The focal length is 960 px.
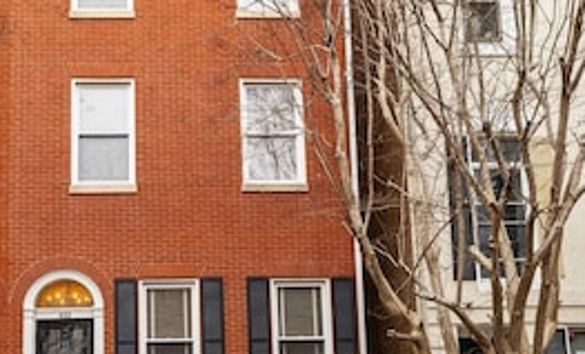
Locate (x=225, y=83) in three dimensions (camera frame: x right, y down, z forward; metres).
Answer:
(-1.08, -1.49, 15.48)

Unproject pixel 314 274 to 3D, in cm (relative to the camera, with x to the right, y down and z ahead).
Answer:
(33, 151, 1483)

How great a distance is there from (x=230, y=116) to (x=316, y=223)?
86.4 inches

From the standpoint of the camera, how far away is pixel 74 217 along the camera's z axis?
47.8 feet

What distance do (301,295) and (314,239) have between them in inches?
34.9

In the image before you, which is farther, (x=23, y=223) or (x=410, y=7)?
(x=23, y=223)

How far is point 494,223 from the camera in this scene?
10.00 m

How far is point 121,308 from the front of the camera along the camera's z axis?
1419 cm

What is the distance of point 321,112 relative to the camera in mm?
15369

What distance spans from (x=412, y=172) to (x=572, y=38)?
4152 mm

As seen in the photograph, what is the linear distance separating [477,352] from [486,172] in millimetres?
5565

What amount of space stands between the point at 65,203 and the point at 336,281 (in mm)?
4344

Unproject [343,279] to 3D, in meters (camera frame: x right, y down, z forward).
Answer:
(0.77, 1.57, 14.84)

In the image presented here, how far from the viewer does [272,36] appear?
15607mm

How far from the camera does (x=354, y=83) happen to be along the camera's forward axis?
47.3 ft

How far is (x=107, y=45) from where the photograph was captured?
15398 millimetres

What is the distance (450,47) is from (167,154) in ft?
19.8

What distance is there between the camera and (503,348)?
401 inches

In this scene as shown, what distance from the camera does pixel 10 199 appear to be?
14533mm

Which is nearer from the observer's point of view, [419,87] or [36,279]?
[419,87]
